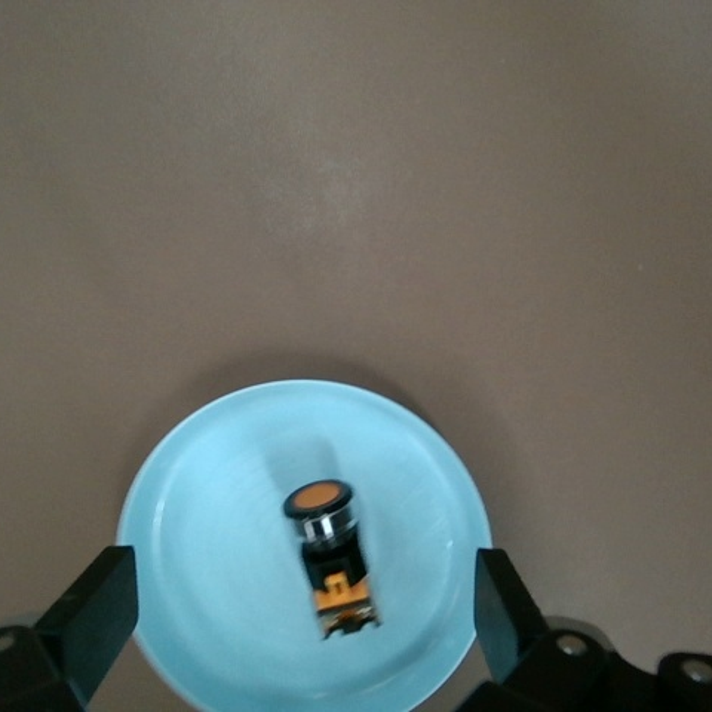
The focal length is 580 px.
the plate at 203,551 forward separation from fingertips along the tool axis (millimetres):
131
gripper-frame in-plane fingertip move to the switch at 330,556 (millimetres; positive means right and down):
5, 36
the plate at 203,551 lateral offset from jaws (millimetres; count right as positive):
-62
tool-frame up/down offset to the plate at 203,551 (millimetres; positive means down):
48
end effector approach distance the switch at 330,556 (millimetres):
97
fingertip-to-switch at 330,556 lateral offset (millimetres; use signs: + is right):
5
